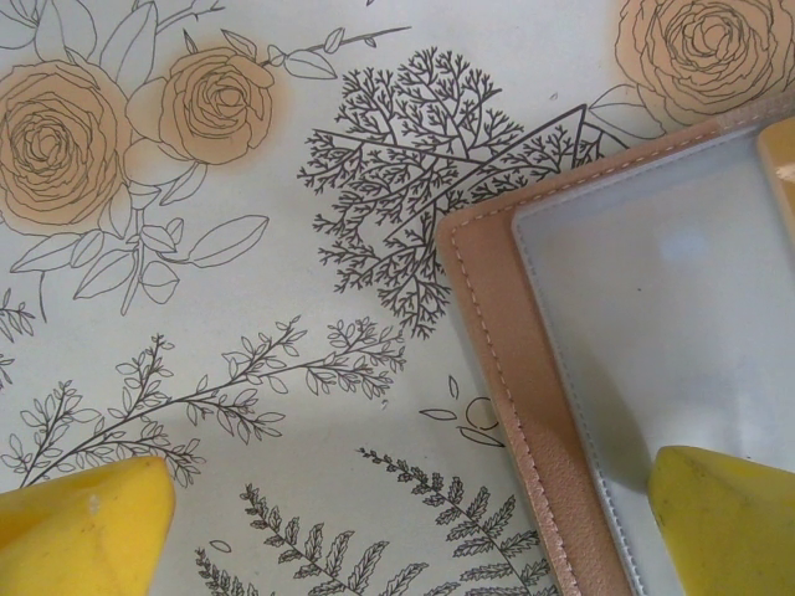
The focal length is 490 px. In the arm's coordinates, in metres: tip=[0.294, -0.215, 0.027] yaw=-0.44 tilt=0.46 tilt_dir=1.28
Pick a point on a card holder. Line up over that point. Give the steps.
Card holder: at (625, 284)
Going straight down, the gripper lands at: (414, 455)
Error right in the image ≈ 0.045 m
Error up in the image ≈ 0.037 m
Image right, in the arm's axes = (cos(yaw), sin(yaw)) = (cos(-0.44), sin(-0.44)) = (0.905, -0.426)
Image up, in the arm's axes = (-sin(yaw), cos(yaw)) = (0.426, 0.905)
Move = error right · image right + error up · image up = 0.045 · (0.905, -0.426) + 0.037 · (0.426, 0.905) = (0.056, 0.014) m
Goal = tip + move = (0.294, -0.215) + (0.056, 0.014) = (0.350, -0.201) m
Distance to move = √(0.056² + 0.014²) = 0.058 m
Already lined up (within 0.02 m)? 0.058 ≥ 0.02, so no
